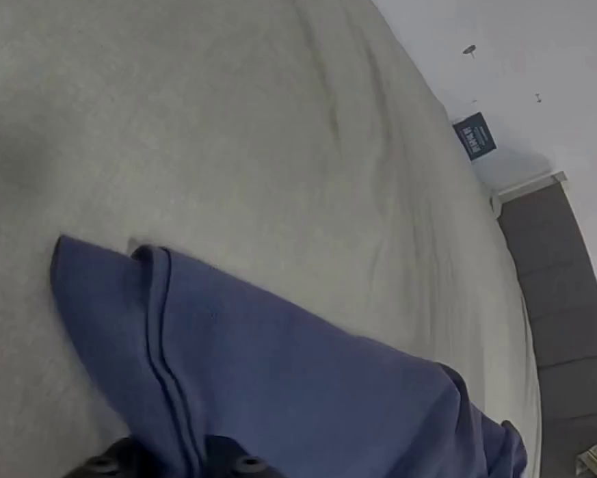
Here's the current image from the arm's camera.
### Who is nearer to the camera, the surface at (22, 165) or the surface at (442, 81)?
the surface at (22, 165)

### From this vantage point, how far off is the surface at (425, 198)?
17.1 inches

### How much is the distance from the surface at (425, 198) to the surface at (8, 120)?
16.3 inches

### Compute the depth of the surface at (363, 297) in camera coordinates.
8.9 inches

### Which is closer: the surface at (276, 154), the surface at (27, 315)?
the surface at (27, 315)

### What is the distance between the surface at (22, 165) and the surface at (363, 297), measured point to point?
7.4 inches

### Estimate how far from the lens the surface at (8, 120) is.
3.3 inches

